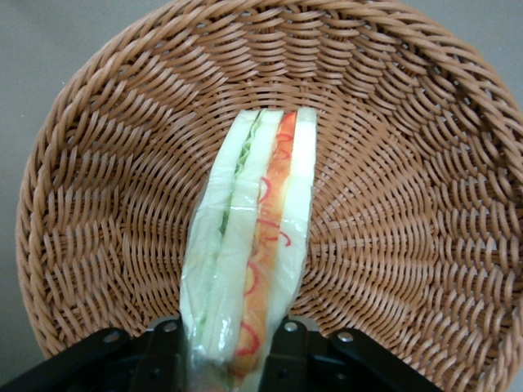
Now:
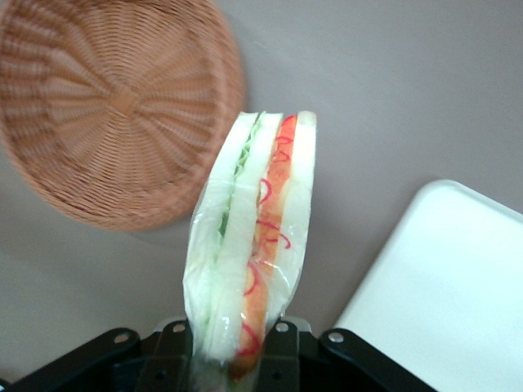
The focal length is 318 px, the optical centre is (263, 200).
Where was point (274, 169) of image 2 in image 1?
moved
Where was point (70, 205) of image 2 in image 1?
out of view
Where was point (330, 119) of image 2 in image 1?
out of view
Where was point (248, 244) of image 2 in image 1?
moved
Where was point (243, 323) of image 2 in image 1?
moved
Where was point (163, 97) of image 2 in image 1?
[345, 263]
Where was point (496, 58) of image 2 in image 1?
out of view
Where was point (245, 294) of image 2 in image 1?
moved
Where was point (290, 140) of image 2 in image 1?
moved
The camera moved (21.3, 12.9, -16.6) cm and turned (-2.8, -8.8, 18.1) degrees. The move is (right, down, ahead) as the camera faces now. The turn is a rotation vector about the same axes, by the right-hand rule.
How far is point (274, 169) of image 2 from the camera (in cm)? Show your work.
In image 1: it moved, so can't triangulate
Estimated depth ~ 16.9 cm
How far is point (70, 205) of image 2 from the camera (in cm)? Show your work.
In image 1: out of view, so can't triangulate
Estimated depth ~ 37.7 cm
